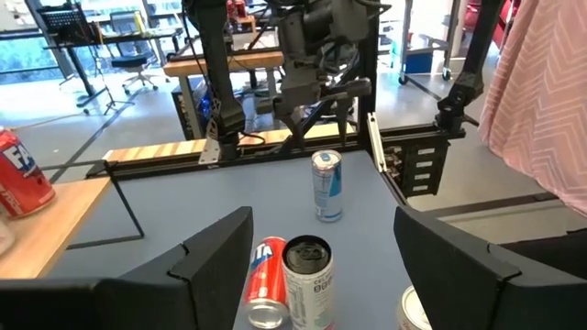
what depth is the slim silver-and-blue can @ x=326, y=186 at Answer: Approximately 52.6 cm.
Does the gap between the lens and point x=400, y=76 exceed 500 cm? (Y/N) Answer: N.
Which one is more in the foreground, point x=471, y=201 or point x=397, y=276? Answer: Point x=397, y=276.
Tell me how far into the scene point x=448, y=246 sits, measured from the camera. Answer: Approximately 7.4 cm.
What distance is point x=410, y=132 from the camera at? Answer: Approximately 79.6 cm.
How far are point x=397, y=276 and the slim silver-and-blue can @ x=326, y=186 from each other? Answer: Approximately 18.3 cm.
